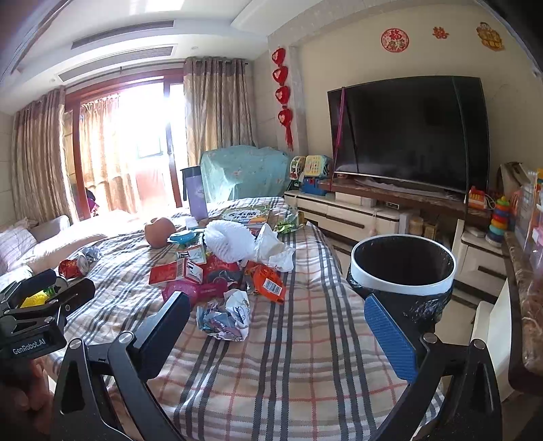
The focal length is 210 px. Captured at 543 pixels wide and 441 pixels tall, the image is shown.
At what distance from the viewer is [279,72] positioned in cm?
174.4

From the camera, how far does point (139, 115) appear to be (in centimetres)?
255.2

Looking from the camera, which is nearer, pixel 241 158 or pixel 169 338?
pixel 169 338

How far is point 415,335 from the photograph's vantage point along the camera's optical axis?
0.205 ft

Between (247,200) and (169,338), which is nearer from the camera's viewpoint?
(169,338)

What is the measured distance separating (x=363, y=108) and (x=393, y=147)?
1.172ft

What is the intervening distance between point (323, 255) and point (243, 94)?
9.340 ft

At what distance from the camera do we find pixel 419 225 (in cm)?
98.7

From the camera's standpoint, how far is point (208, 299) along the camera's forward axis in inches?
11.75

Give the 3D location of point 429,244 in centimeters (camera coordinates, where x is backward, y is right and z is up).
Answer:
(-33.8, 31.0, -2.2)

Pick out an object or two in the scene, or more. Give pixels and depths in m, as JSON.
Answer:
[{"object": "black bag", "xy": [402, 268], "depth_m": 0.393}, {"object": "crumpled paper wrapper", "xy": [226, 317], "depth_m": 0.219}]

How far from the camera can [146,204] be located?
3.243 meters

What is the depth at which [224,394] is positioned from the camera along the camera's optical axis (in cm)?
15.3

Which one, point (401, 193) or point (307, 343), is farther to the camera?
point (401, 193)

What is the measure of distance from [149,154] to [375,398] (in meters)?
4.032

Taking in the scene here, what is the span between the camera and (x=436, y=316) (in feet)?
0.714

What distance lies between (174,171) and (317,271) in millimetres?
2612

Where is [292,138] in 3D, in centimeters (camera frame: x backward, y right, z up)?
(-203.3, 17.1, 99.3)
